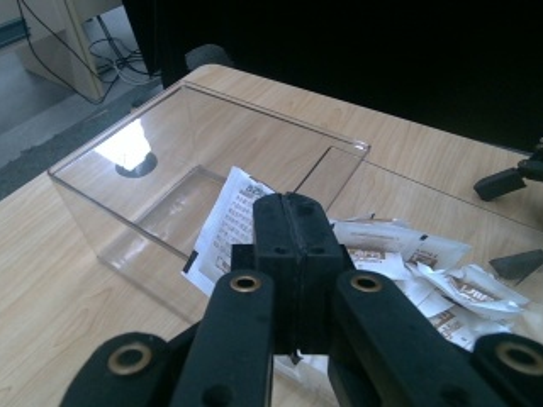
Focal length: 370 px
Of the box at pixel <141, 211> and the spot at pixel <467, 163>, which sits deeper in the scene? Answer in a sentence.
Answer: Of the box at pixel <141, 211> and the spot at pixel <467, 163>, the one sitting further away is the spot at pixel <467, 163>.
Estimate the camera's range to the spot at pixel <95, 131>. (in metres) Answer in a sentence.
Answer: The distance from the camera to the spot at pixel <95, 131> is 1.434 metres.
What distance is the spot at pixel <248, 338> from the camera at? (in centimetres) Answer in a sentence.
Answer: Looking through the camera, the spot at pixel <248, 338> is about 5.8 centimetres away.
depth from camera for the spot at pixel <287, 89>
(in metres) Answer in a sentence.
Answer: The depth of the spot at pixel <287, 89> is 0.551 metres.
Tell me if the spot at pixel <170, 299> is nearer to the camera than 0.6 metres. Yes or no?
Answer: Yes.
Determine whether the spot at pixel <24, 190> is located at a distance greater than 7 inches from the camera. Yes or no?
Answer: Yes.
